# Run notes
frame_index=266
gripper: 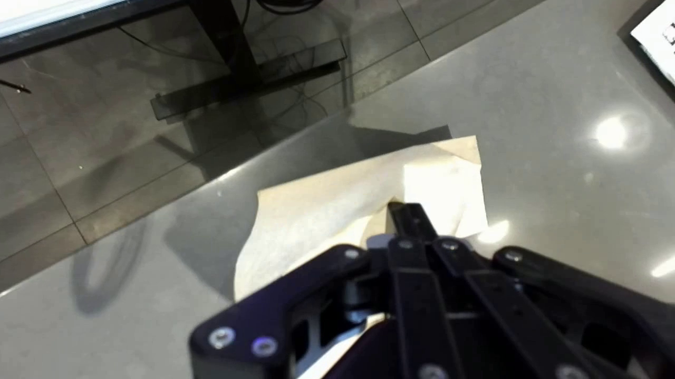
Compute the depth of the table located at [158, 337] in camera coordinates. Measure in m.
0.294 meters from the camera.
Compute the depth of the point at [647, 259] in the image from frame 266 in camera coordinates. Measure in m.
The camera is 0.324 meters from the point at [647, 259] in the image from frame 266.
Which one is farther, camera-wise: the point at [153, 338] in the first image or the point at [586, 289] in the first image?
The point at [153, 338] in the first image.
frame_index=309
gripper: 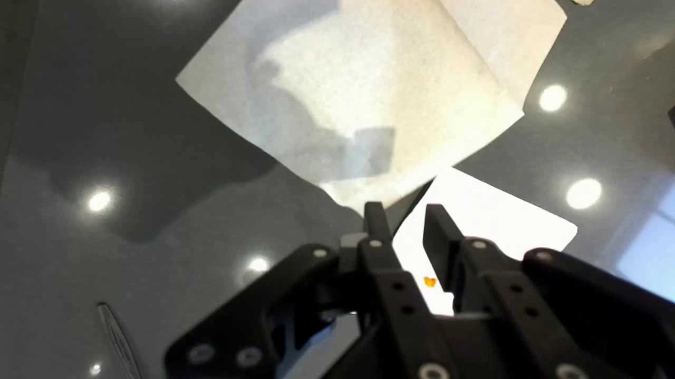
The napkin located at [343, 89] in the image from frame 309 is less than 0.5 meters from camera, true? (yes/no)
Yes
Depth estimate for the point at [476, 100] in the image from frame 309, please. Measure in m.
It's roughly 0.285 meters from the lens.
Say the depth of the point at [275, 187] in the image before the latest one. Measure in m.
Its depth is about 0.285 meters.
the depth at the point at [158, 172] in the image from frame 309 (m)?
Depth: 0.288 meters.
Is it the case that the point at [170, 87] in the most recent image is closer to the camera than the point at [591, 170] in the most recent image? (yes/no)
Yes
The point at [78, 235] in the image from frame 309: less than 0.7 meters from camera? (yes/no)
Yes
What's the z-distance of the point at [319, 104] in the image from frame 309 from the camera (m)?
0.276 meters from the camera.
